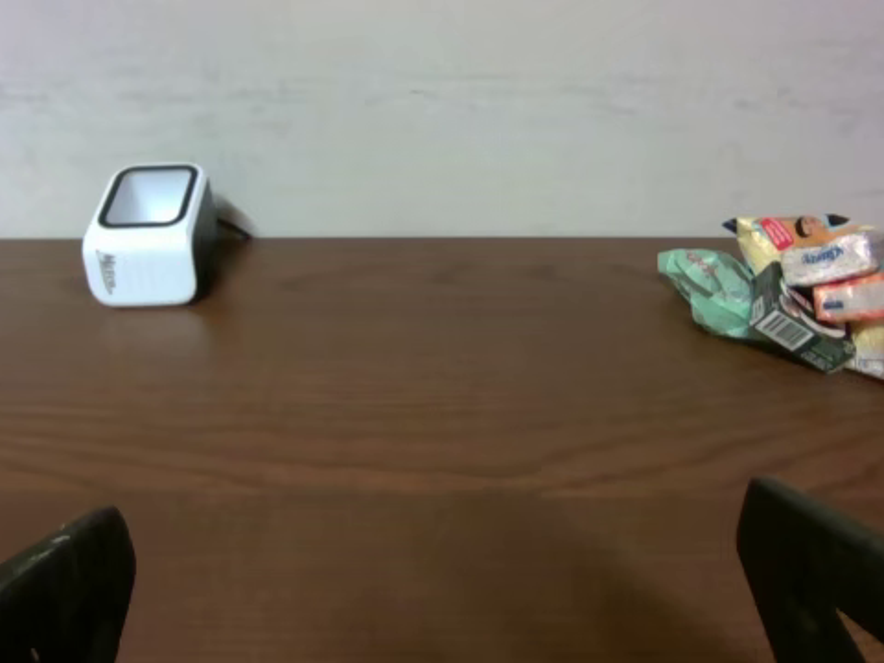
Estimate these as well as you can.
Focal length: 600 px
Question: The gripper needs to line up with the thin mint-green packet; what side-to-side move does that take in meters?
Answer: 0.225m right

Question: distance camera the thin mint-green packet
(in meters)
Answer: 0.468m

